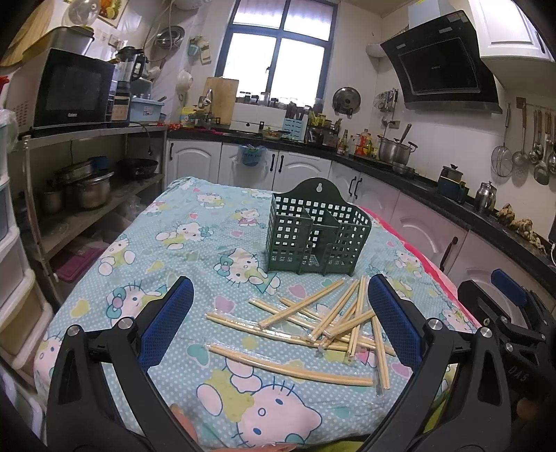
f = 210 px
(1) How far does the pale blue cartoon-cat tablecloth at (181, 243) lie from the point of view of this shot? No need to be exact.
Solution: Approximately 39 centimetres
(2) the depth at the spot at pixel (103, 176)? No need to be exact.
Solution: Approximately 68 centimetres
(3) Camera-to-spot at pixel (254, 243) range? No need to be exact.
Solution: Approximately 45 centimetres
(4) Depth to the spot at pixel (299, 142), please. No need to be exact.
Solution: Approximately 185 centimetres
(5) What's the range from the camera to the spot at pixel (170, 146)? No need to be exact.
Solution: Approximately 135 centimetres
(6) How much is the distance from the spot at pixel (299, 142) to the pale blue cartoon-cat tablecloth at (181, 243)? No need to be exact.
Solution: Approximately 170 centimetres
